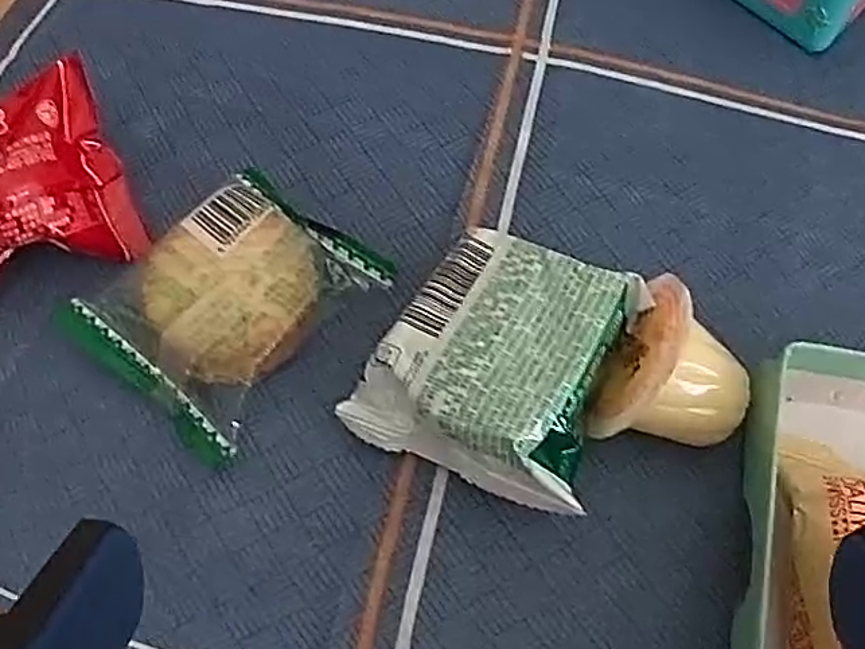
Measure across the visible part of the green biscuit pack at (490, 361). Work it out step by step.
True size ≈ 6.6 cm
Edge pixels: (453, 475), (529, 242)
Size in pixels = √((529 − 453)² + (475 − 242)²) = 245 px
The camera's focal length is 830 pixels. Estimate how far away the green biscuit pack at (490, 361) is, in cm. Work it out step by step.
Distance = focal length × true size / size in pixels = 830 × 6.6 / 245 = 22.4 cm
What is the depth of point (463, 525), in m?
0.215
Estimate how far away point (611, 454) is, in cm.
22.7
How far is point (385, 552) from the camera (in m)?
0.209
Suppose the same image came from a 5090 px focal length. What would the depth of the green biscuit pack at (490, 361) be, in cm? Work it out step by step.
Distance = focal length × true size / size in pixels = 5090 × 6.6 / 245 = 137.1 cm
